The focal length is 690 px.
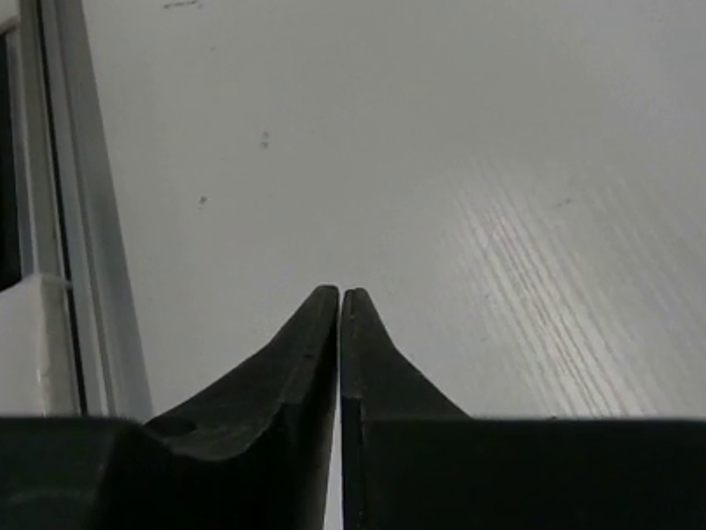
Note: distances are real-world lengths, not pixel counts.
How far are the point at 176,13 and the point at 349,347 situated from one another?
34.1cm

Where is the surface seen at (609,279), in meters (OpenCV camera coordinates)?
(0.090, 0.005, 0.240)

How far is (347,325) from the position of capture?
0.388 ft

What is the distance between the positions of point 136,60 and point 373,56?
14.9 centimetres

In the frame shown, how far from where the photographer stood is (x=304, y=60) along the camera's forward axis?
337mm

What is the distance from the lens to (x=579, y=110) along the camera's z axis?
27.0 cm

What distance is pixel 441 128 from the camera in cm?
29.1

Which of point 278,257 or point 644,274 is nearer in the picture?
point 644,274

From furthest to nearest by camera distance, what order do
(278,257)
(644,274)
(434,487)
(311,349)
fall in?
(278,257)
(644,274)
(311,349)
(434,487)

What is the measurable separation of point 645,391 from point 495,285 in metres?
0.063

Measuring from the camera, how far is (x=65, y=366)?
1.030 ft

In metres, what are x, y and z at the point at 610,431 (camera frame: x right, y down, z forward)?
(0.013, 0.008, 0.034)

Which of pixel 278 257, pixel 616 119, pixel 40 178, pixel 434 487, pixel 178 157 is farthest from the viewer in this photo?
pixel 40 178

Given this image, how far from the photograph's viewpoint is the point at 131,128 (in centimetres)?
36.3

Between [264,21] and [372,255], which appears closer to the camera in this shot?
[372,255]

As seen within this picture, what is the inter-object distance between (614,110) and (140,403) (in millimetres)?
228

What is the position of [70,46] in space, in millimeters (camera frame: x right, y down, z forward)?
(-178, -138, 424)

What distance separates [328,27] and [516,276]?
0.169 meters

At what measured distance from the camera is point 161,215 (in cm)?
32.9

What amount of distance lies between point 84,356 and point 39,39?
0.781ft

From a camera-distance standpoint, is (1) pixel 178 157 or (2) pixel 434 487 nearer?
(2) pixel 434 487

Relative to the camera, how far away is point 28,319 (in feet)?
1.056

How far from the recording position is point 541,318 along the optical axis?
0.243 m
